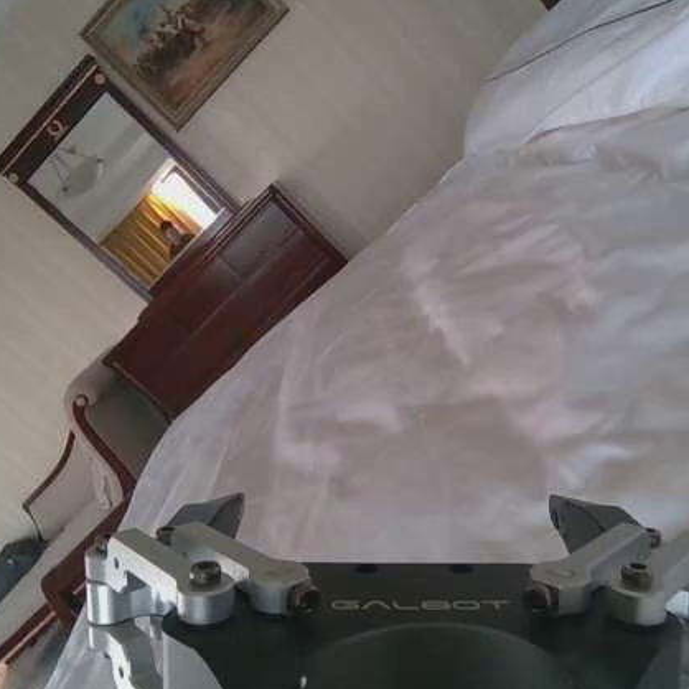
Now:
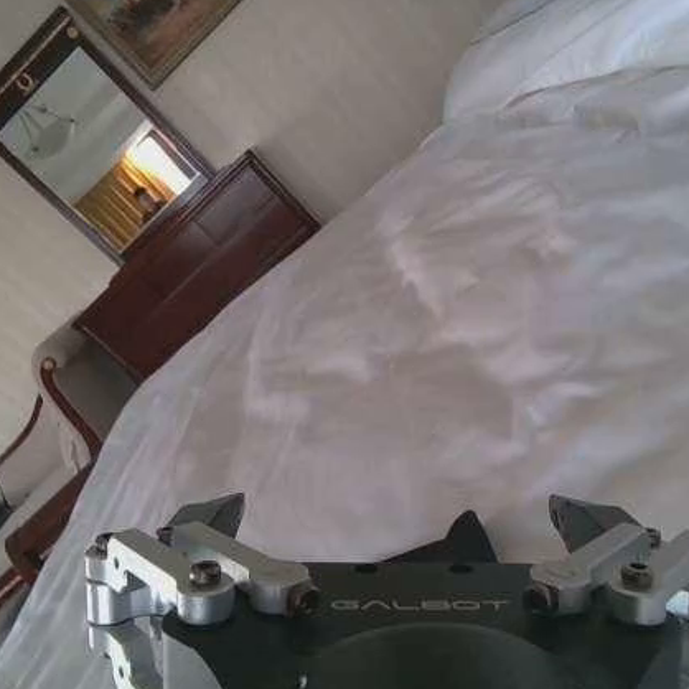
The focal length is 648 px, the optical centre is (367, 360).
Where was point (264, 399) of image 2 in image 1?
[295, 446]
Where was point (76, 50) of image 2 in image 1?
[104, 95]
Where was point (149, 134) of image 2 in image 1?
[173, 170]
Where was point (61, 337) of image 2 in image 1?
[93, 373]
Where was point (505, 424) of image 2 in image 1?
[538, 484]
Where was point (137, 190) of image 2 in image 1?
[163, 224]
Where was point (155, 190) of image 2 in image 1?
[181, 224]
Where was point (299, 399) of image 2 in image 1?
[330, 448]
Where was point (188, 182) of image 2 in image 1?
[213, 216]
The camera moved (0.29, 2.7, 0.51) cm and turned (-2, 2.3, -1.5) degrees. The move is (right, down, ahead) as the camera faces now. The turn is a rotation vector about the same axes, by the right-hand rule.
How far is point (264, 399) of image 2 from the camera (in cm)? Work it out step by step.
Match in image 1: (295, 446)
Lens distortion: small
With the camera's turn undone = (295, 446) rotated by (2, -2.3, 1.5) degrees = (267, 421)
Disparity in y = 421 − 399 = 22 px
Pixels from centre = 421 − 360 = 61 px
Depth = (focal length × move down − pixels from centre × move ahead) / disparity = (648 × 2.7 − 61 × 0.51) / 22 = (1749.6 − 31.11) / 22 = 1718.49 / 22 = 78.1 cm
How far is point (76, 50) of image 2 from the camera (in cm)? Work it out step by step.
Match in image 1: (104, 95)
Lens distortion: small
With the camera's turn undone = (104, 95) rotated by (2, -2.3, 1.5) degrees = (76, 56)
Disparity in y = 56 − 50 = 6 px, too small to triangulate
Estimated depth ≈ 298.7 cm
